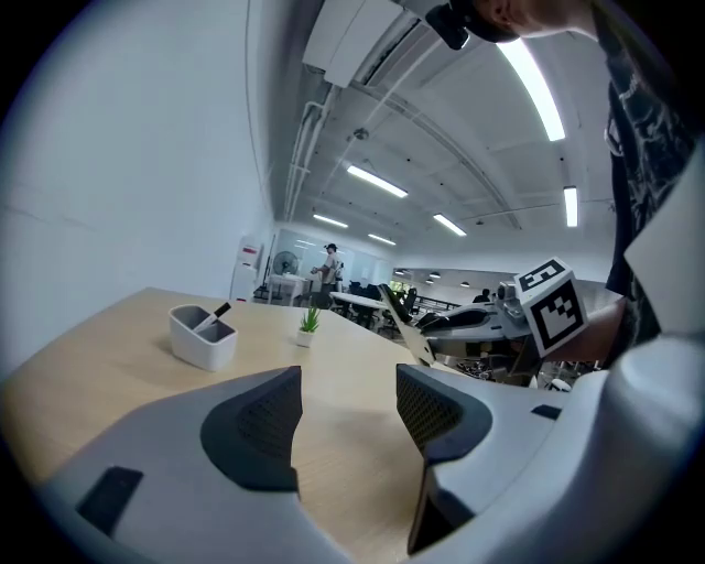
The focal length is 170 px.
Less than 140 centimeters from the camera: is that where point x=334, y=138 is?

nope

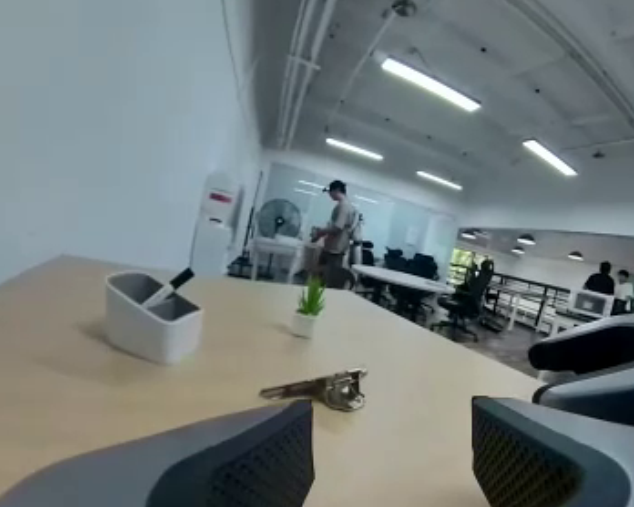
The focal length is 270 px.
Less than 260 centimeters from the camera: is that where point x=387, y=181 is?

nope

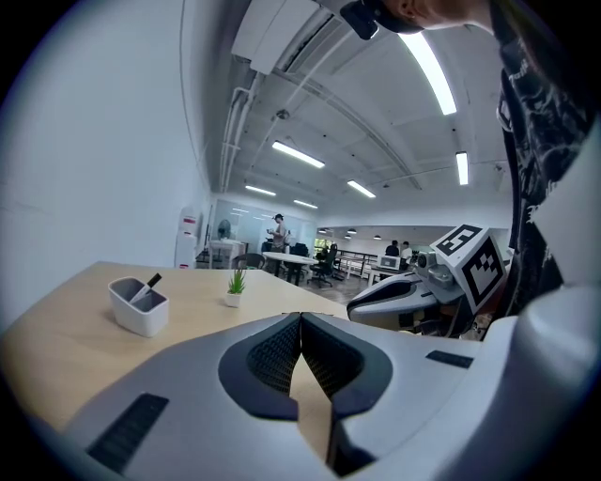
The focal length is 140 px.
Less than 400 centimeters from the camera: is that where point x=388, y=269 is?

yep

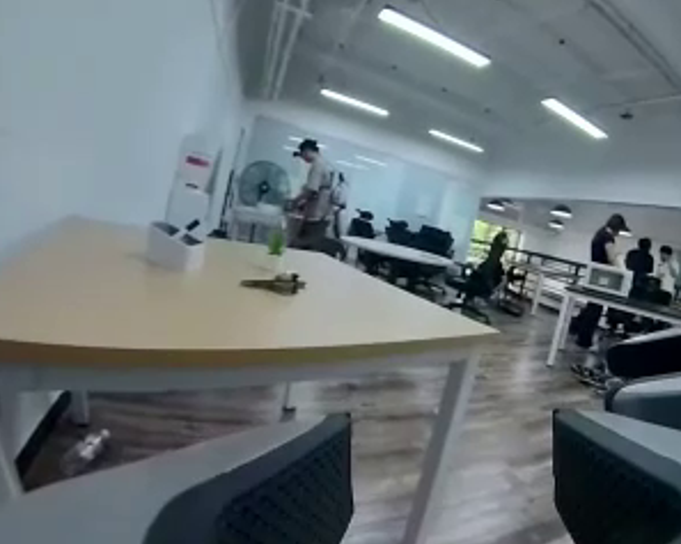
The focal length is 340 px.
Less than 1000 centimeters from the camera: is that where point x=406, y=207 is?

yep

